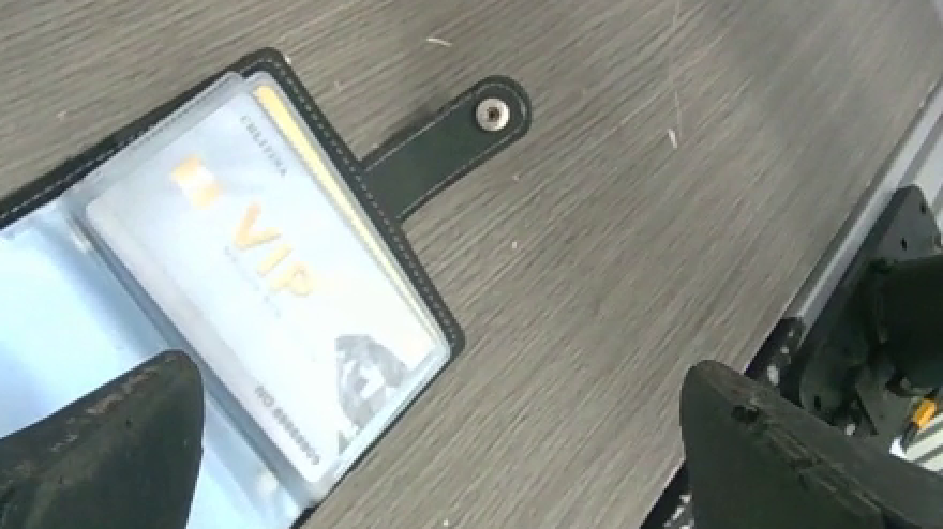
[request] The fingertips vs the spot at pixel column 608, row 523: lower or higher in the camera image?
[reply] Higher.
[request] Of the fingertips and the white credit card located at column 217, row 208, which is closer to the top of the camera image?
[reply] The white credit card located at column 217, row 208.
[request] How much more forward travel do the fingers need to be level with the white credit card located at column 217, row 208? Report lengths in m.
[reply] 0.071 m.
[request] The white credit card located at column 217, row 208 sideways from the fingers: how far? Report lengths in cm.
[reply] Left by 5.4 cm.
